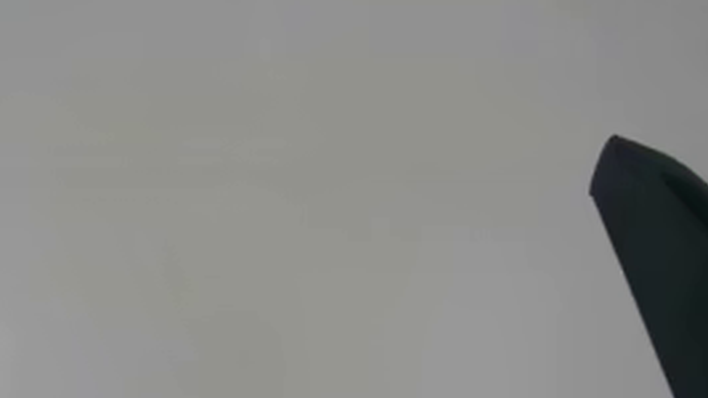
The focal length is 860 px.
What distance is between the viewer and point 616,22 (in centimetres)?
44.3

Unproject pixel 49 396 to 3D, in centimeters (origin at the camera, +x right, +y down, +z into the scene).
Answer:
(-9.2, 6.0, 24.7)

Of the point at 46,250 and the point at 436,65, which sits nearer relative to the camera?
the point at 46,250

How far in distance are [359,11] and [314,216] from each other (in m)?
0.145

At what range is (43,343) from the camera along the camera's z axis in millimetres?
260

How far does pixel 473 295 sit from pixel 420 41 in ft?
0.498

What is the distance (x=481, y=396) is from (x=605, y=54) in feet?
0.682

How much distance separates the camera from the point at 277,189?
1.072 feet

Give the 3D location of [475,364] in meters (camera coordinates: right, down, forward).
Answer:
(0.037, 0.052, 0.281)

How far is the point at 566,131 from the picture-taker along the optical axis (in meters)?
0.376

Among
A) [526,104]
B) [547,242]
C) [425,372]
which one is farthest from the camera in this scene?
[526,104]

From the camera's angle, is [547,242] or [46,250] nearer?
[46,250]

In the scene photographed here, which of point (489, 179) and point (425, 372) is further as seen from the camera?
point (489, 179)

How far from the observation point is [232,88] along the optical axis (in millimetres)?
368

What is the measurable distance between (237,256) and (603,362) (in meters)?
0.122

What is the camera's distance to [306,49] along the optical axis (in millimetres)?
396

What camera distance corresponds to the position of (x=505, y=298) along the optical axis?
0.304m

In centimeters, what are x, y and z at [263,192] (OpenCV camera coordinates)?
(-3.5, -0.3, 32.4)

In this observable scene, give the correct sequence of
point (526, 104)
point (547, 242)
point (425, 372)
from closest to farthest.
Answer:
1. point (425, 372)
2. point (547, 242)
3. point (526, 104)

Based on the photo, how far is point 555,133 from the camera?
373mm

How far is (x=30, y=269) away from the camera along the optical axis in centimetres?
28.1

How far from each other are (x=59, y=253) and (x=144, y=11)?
0.160 metres
